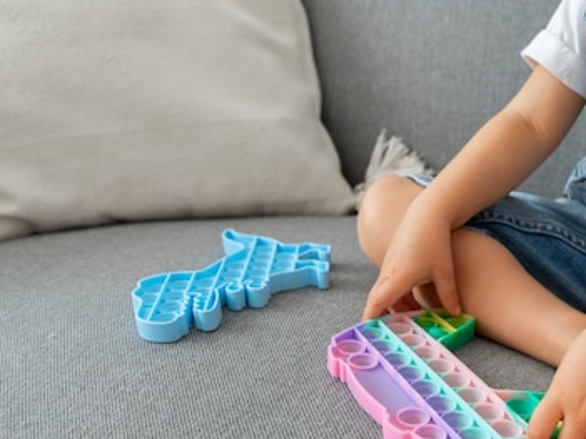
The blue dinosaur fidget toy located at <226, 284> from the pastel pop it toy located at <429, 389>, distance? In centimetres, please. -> 18 centimetres
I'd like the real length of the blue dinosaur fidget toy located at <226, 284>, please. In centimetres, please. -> 14 centimetres
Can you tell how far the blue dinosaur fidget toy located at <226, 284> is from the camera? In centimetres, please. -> 90 centimetres
